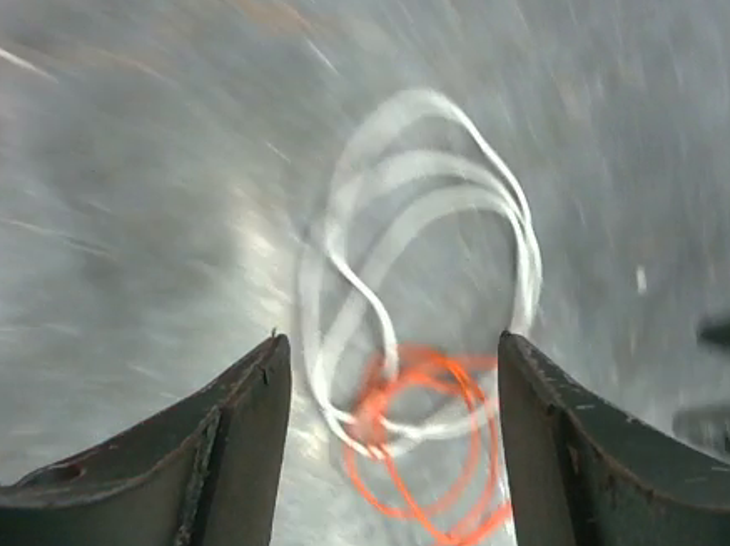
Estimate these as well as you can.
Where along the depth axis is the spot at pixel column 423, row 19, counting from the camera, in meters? It's roughly 0.243m from the lens.
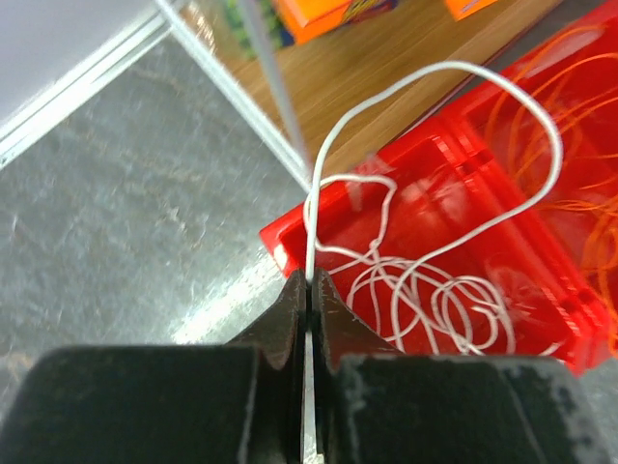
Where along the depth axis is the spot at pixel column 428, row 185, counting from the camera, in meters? It's roughly 0.261m from the lens.
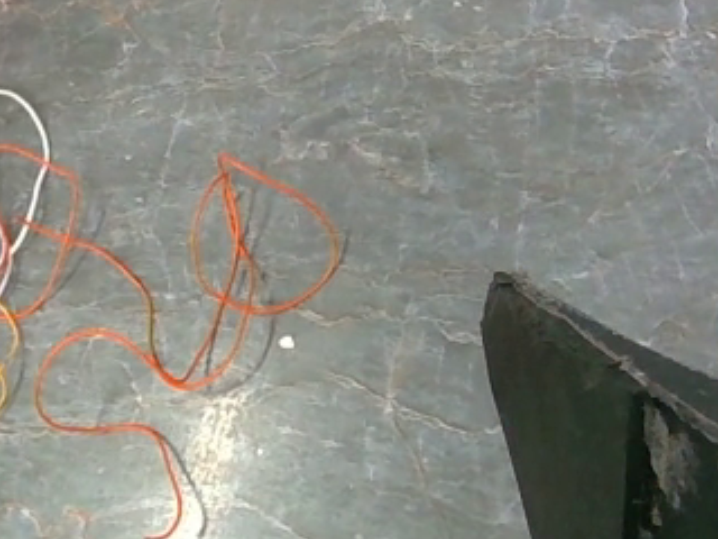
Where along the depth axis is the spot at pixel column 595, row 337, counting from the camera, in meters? It's roughly 0.119m from the lens.
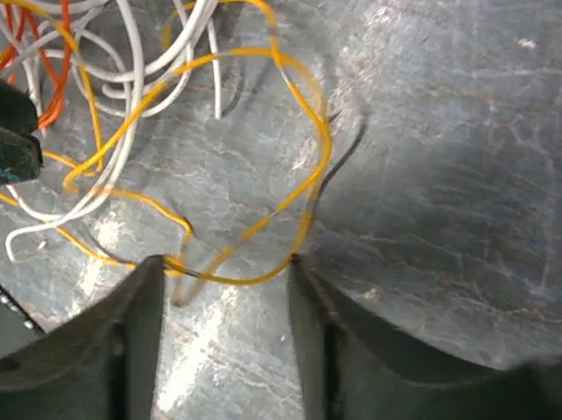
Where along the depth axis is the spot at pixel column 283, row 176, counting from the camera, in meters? It's roughly 0.149m from the lens.
